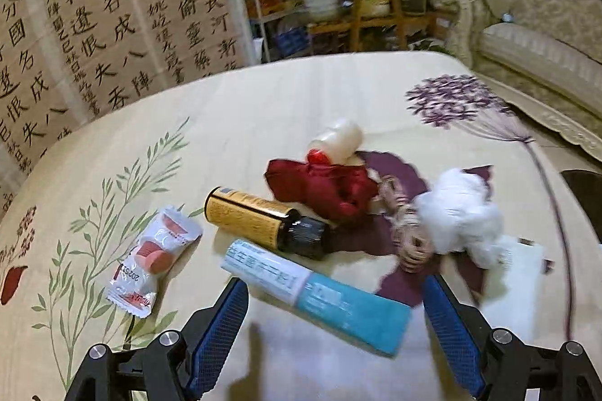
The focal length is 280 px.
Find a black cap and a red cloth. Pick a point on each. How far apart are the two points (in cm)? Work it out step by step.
Black cap: at (307, 237), depth ~ 13.0 cm
Red cloth: at (337, 193), depth ~ 13.3 cm
Difference across the image ~ 2.5 cm
Depth difference = 13.3 - 13.0 = 0.3 cm
Total distance = sqrt(difference across the image**2 + depth difference**2) = sqrt(2.5**2 + 0.3**2) = 2.5 cm
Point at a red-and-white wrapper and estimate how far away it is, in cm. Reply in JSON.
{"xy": [171, 231], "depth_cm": 14.3}
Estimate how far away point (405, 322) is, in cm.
11.2
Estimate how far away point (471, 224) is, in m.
0.109
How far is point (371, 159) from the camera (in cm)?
18.4
